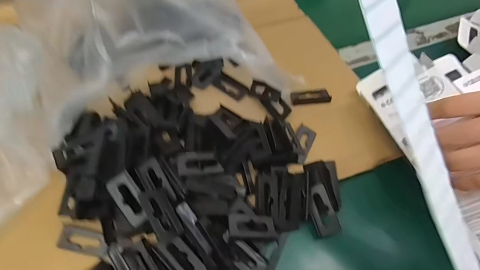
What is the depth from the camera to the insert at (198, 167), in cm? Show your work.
Edges: (177, 169), (222, 167)
Actual size across the line of sight ≈ 4.5 cm
Size in the image = sqrt((222 - 177)^2 + (169 - 167)^2) = 45 px
Focal length ≈ 280 px
Distance = focal length * actual size / size in the image = 280 * 4.5 / 45 = 28.0 cm
